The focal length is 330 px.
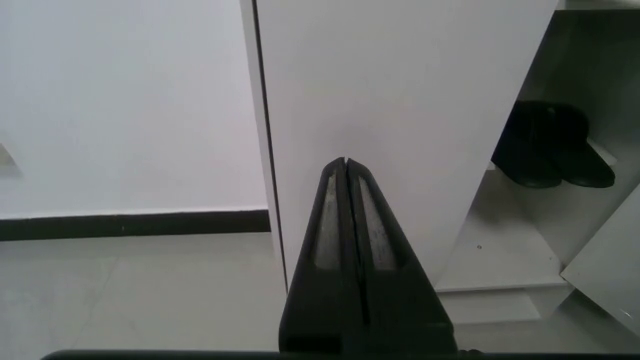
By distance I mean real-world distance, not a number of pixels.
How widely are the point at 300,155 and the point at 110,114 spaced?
44.7 centimetres

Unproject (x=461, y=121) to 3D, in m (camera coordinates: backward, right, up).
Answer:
(-0.317, 0.139, 0.060)

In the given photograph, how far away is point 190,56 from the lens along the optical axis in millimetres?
522

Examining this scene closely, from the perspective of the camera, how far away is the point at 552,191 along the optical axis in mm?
574

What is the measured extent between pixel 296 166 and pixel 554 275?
0.501 m

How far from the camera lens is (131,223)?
743 mm

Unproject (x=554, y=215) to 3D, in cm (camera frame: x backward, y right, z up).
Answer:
(-57.1, 41.5, -5.6)

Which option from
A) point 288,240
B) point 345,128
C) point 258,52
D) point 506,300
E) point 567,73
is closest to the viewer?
point 258,52

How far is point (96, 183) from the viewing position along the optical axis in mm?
680

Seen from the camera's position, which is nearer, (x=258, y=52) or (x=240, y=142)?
(x=258, y=52)

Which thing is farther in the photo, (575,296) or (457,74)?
(575,296)

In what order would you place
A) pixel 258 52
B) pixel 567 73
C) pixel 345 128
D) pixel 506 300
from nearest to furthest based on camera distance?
pixel 258 52 → pixel 345 128 → pixel 567 73 → pixel 506 300

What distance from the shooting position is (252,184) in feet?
2.288

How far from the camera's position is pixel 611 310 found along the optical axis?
488 millimetres

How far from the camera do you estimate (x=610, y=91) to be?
0.459m

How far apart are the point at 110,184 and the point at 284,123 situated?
1.838 feet

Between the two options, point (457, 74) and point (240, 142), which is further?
point (240, 142)

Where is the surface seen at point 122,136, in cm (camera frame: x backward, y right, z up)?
(-61.3, -36.8, 8.9)

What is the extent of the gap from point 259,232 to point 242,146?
0.239 meters

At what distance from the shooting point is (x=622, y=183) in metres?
0.441

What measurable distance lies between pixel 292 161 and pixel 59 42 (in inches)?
17.94

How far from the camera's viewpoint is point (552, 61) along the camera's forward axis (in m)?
0.554

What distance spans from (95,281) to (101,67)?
44.6cm
